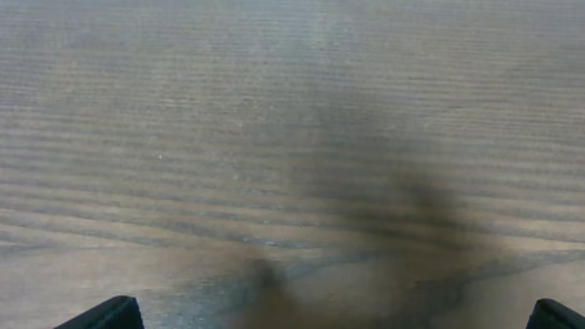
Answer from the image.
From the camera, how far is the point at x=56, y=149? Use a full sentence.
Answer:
The estimated depth of the point at x=56, y=149 from the camera is 22.1 centimeters.
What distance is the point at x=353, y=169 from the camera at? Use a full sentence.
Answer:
From the lens, the point at x=353, y=169 is about 20.4 centimeters away.
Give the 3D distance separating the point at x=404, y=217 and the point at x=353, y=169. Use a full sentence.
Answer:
The segment joining the point at x=404, y=217 and the point at x=353, y=169 has a length of 3.4 centimeters.
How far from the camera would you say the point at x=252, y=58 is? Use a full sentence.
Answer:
The z-distance from the camera to the point at x=252, y=58 is 24.4 centimeters.
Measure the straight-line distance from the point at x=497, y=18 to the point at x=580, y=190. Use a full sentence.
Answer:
In the real scene, the point at x=497, y=18 and the point at x=580, y=190 are separated by 12.0 centimeters, point to point.
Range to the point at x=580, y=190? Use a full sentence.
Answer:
The depth of the point at x=580, y=190 is 19.1 centimeters.
